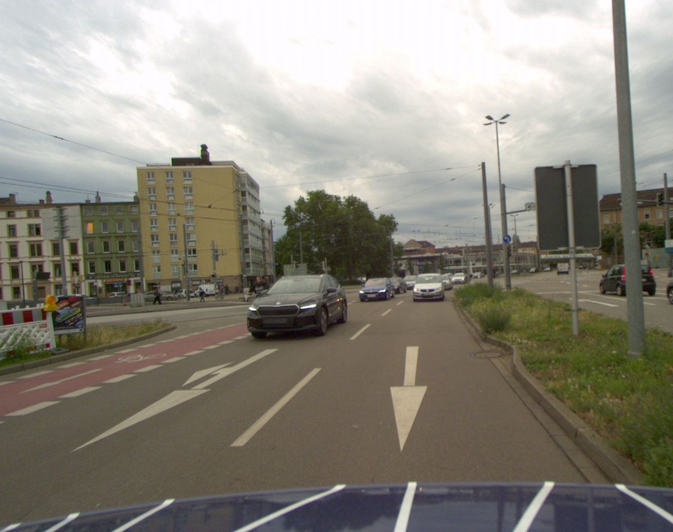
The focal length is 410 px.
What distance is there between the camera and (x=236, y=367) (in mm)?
7958

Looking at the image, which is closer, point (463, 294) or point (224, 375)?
point (224, 375)

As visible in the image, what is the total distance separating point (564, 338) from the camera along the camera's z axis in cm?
759

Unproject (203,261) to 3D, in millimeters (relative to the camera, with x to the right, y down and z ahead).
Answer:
(-22079, -683, 77306)

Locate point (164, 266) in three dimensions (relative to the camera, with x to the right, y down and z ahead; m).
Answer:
(-28.39, 0.14, 77.52)

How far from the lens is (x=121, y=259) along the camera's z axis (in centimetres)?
7826

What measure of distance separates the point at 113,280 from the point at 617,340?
270 ft

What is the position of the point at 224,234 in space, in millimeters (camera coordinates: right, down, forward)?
(-18560, -5350, 77257)

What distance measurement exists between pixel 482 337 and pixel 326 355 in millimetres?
3388

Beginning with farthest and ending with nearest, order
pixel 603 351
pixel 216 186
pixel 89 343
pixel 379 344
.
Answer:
pixel 216 186
pixel 89 343
pixel 379 344
pixel 603 351

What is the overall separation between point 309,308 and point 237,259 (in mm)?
68740

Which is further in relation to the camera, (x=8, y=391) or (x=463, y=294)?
(x=463, y=294)

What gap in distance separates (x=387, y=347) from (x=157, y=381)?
173 inches

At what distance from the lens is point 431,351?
334 inches

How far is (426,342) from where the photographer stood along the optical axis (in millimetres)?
9350

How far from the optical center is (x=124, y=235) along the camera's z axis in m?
77.9

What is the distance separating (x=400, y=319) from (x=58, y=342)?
941 cm

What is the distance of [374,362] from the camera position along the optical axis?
759 centimetres

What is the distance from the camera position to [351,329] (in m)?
12.4

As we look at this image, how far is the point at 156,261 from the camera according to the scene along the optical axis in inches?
3061

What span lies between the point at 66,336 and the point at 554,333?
11.2 metres

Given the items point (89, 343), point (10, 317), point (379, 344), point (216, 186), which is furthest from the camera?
point (216, 186)
